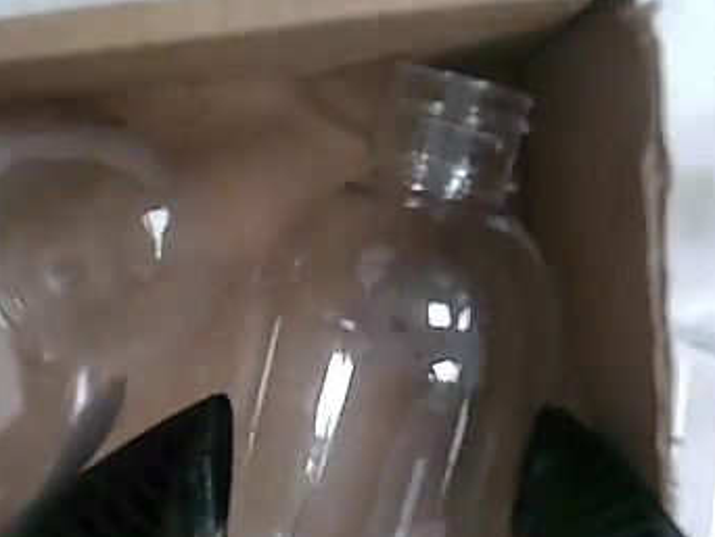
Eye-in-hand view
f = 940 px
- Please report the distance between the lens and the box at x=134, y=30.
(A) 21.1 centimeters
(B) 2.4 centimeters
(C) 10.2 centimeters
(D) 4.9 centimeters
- (C)
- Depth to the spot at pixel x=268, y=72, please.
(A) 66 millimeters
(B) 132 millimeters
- (B)
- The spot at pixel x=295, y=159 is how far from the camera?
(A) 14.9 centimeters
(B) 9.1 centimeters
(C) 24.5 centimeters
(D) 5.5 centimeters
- (A)
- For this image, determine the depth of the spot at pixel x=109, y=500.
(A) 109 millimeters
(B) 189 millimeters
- (A)
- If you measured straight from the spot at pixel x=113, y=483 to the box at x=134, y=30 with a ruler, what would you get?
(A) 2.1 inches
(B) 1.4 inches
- (A)
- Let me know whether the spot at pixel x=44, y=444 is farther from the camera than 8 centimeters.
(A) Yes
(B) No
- (A)
